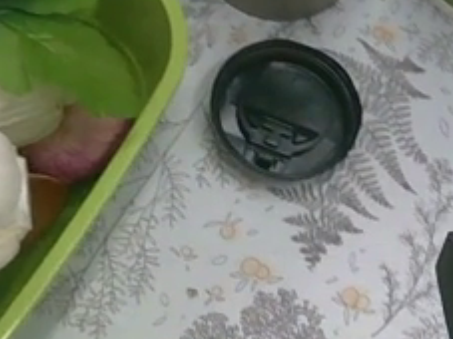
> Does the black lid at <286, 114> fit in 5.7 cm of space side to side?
No
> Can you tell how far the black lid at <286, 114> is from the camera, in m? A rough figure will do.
Roughly 0.48 m
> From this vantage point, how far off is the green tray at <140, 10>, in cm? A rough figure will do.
Roughly 43 cm
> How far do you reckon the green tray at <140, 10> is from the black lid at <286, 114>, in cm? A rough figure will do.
Roughly 11 cm
